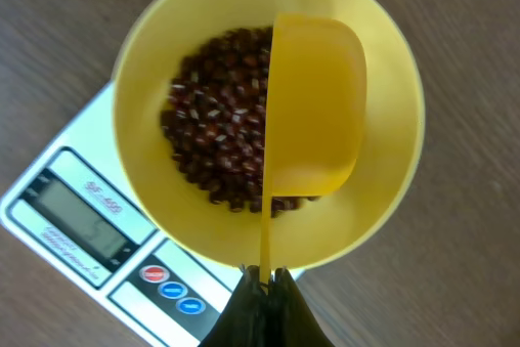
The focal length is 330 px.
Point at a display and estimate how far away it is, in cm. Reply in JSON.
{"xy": [80, 218], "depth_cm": 18.5}
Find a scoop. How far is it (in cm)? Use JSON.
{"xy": [316, 81], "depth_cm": 9.6}
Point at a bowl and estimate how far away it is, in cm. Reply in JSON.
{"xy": [205, 7], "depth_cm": 13.4}
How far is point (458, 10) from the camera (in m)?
0.22
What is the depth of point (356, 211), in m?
0.15
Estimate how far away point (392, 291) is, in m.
0.23
